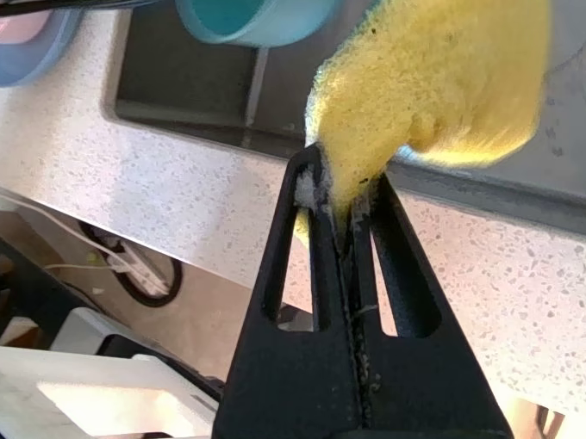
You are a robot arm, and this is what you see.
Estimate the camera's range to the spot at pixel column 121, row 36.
The spot at pixel column 121, row 36 is at a depth of 20.6in.

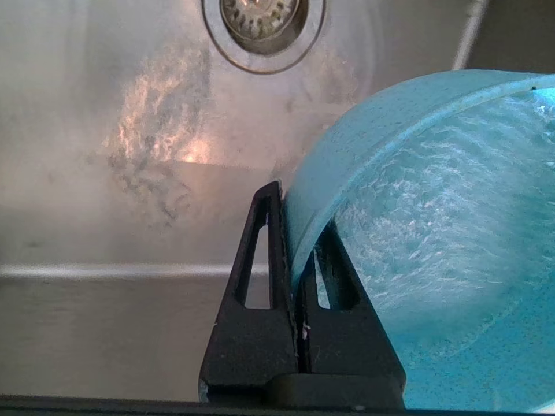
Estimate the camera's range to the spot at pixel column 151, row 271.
The spot at pixel column 151, row 271 is at a depth of 14.3in.

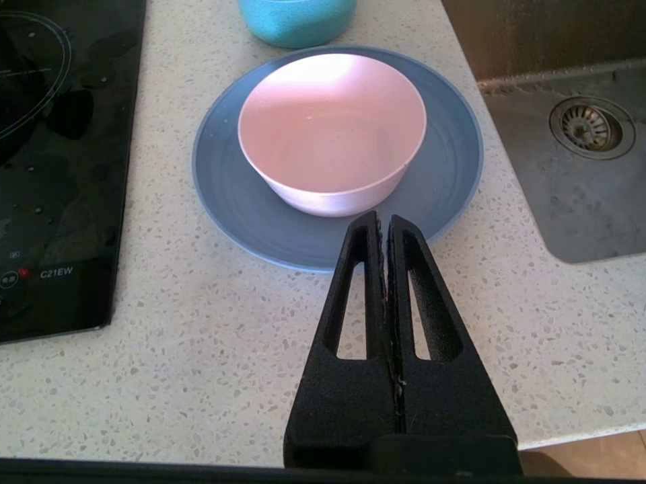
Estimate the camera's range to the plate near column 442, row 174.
The plate near column 442, row 174 is at a depth of 11.2in.

